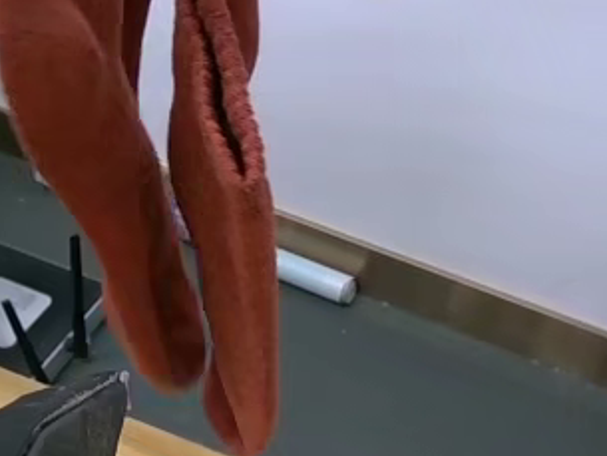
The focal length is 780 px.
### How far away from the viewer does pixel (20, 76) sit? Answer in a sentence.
It's about 181 millimeters away.

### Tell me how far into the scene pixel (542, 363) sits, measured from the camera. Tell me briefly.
About 970 millimeters.

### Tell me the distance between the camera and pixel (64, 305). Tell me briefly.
About 1107 millimeters.

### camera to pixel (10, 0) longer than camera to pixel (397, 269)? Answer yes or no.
No

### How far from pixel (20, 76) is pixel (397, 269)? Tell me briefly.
About 856 millimeters apart.

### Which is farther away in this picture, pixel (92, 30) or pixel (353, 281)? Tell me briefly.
Pixel (353, 281).

